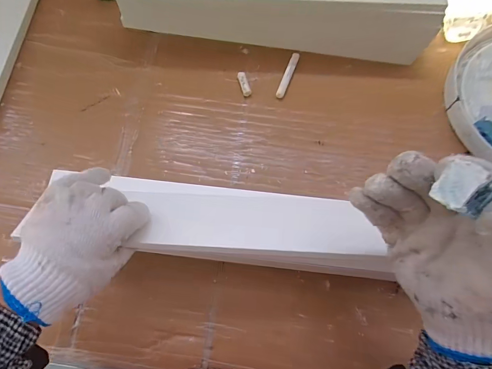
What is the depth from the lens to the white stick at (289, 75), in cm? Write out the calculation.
Edge pixels: (297, 52), (278, 98)
Actual size parallel to the image plane ≈ 8.5 cm
Size in pixels = √((297 − 278)² + (98 − 52)²) = 50 px
Focal length ≈ 300 px
Distance = focal length × actual size ÷ size in pixels = 300 × 8.5 ÷ 50 = 51.0 cm
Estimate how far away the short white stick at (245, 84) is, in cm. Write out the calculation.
Edge pixels: (240, 71), (248, 96)
Actual size parallel to the image plane ≈ 4.5 cm
Size in pixels = √((248 − 240)² + (96 − 71)²) = 26 px
Distance = focal length × actual size ÷ size in pixels = 300 × 4.5 ÷ 26 = 51.9 cm
